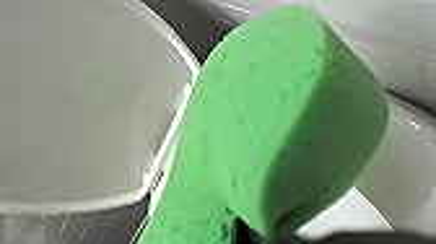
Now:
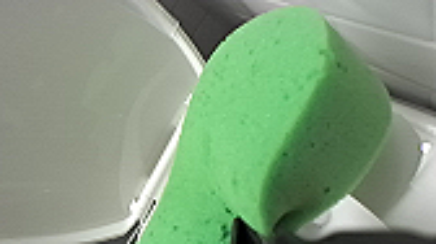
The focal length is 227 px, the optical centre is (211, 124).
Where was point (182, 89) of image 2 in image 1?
[180, 82]
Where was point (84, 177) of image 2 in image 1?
[106, 153]
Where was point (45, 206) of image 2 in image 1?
[78, 176]
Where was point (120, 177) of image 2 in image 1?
[133, 153]
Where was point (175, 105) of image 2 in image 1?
[173, 94]
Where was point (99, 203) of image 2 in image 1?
[118, 175]
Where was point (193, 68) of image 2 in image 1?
[186, 65]
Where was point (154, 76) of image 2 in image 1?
[156, 72]
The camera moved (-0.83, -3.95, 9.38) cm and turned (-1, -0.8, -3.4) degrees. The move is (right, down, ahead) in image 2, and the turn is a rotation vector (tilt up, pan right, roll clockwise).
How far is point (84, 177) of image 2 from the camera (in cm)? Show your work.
Same point in image 1: (106, 153)
Lens distortion: small
With the camera's turn undone = (106, 153) rotated by (1, 0.8, 3.4) degrees = (109, 143)
Shift in y = 143 - 177 = -34 px
Pixels from centre = 143 - 124 = 19 px
Depth = (focal length * move down - pixels from centre * move ahead) / shift = (227 * (-3.95) - 19 * 9.38) / (-34) = (-896.65 - 178.22) / (-34) = -1074.87 / (-34) = 31.6 cm
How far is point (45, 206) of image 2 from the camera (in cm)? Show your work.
Same point in image 1: (78, 176)
Lens distortion: small
With the camera's turn undone = (78, 176) rotated by (1, 0.8, 3.4) degrees = (80, 164)
Shift in y = 164 - 206 = -42 px
Pixels from centre = 164 - 124 = 40 px
Depth = (focal length * move down - pixels from centre * move ahead) / shift = (227 * (-3.95) - 40 * 9.38) / (-42) = (-896.65 - 375.2) / (-42) = -1271.85 / (-42) = 30.3 cm
